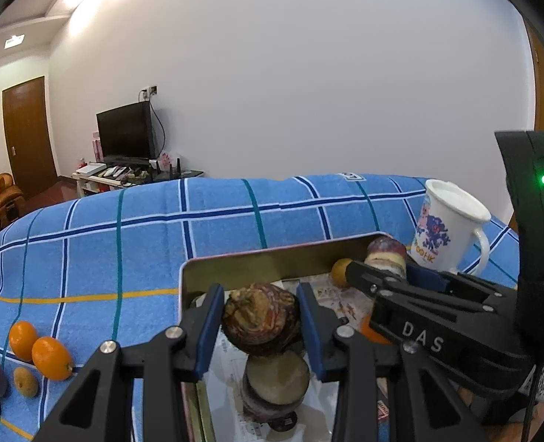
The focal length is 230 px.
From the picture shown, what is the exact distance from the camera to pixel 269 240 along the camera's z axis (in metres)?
0.241

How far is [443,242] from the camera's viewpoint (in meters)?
0.203

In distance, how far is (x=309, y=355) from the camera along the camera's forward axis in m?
0.078

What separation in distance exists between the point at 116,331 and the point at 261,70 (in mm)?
1297

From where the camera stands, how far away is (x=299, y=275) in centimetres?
21.4

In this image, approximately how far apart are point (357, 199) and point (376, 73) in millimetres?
985

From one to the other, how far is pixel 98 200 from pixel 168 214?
10.3 centimetres

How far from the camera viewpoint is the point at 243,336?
96 mm

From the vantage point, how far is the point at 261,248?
0.237m

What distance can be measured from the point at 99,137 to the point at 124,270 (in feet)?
7.466

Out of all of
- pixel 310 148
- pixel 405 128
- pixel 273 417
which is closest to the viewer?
pixel 273 417

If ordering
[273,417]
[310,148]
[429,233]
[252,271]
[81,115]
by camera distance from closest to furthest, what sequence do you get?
1. [273,417]
2. [252,271]
3. [429,233]
4. [310,148]
5. [81,115]

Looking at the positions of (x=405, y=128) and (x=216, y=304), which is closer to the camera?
(x=216, y=304)

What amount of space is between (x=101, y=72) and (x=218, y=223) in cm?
248.3

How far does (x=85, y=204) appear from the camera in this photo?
211 millimetres

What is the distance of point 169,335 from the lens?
0.227 feet

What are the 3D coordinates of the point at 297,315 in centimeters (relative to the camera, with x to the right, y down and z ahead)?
(1.3, 4.6, 10.4)

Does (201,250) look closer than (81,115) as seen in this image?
Yes

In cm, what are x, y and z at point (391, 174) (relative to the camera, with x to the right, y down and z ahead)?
(62.8, -25.1, 105.6)

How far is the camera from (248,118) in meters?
1.209

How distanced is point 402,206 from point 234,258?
26.6 centimetres

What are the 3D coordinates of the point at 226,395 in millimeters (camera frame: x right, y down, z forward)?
(-29, 116, 115)

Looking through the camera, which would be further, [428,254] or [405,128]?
[405,128]
